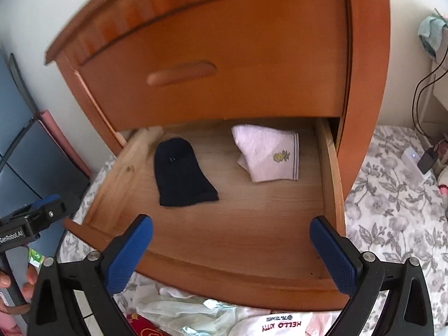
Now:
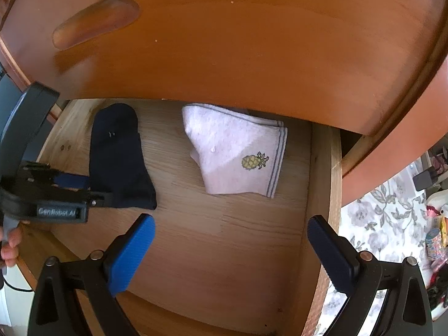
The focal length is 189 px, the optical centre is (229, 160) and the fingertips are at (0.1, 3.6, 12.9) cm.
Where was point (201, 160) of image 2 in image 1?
[247, 159]
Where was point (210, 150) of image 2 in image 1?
[252, 151]
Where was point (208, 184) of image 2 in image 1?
[253, 175]
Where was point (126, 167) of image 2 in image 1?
[190, 176]
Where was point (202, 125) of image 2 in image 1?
[246, 136]
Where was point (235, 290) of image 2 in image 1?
[282, 245]
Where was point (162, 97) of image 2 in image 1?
[223, 116]
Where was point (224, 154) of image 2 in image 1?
[261, 153]
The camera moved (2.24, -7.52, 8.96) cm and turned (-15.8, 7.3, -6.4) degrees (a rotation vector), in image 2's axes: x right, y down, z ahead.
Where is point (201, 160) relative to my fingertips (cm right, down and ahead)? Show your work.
Match in image 1: (247, 159)
Lens distortion: small
With the camera's turn undone = (247, 159) rotated by (15.8, -7.3, 6.4) degrees = (226, 106)
Parallax in y = 106 - 160 = -54 px
Pixels from centre = 106 - 160 = -54 px
Depth = (focal length * move down - pixels from centre * move ahead) / parallax = (189 * (-7.52) - (-54) * 8.96) / (-54) = (-1421.28 - (-483.84)) / (-54) = -937.44 / (-54) = 17.4 cm
Right of the camera = (x - centre x) * depth / focal length = (201 - 229) * 17.4 / 189 = -2.6 cm
Down from the camera = (y - centre y) * depth / focal length = (160 - 160) * 17.4 / 189 = 0.0 cm
From the fingertips = (right, down, depth) - fingertips = (-2.6, 0.0, 17.4) - (0.1, 3.6, 12.9) = (-2.7, -3.6, 4.5) cm
Between the fingers? no
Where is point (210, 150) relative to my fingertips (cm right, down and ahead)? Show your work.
Match in image 1: (252, 151)
Lens distortion: small
With the camera's turn undone = (252, 151) rotated by (15.8, -7.3, 6.4) degrees = (232, 98)
Parallax in y = 98 - 150 = -52 px
Pixels from centre = 98 - 160 = -62 px
Depth = (focal length * move down - pixels from centre * move ahead) / parallax = (189 * (-7.52) - (-62) * 8.96) / (-52) = (-1421.28 - (-555.52)) / (-52) = -865.76 / (-52) = 16.6 cm
Right of the camera = (x - centre x) * depth / focal length = (210 - 229) * 16.6 / 189 = -1.7 cm
Down from the camera = (y - centre y) * depth / focal length = (150 - 160) * 16.6 / 189 = -0.9 cm
From the fingertips = (right, down, depth) - fingertips = (-1.7, -0.9, 16.6) - (0.1, 3.6, 12.9) = (-1.8, -4.5, 3.7) cm
Between the fingers? no
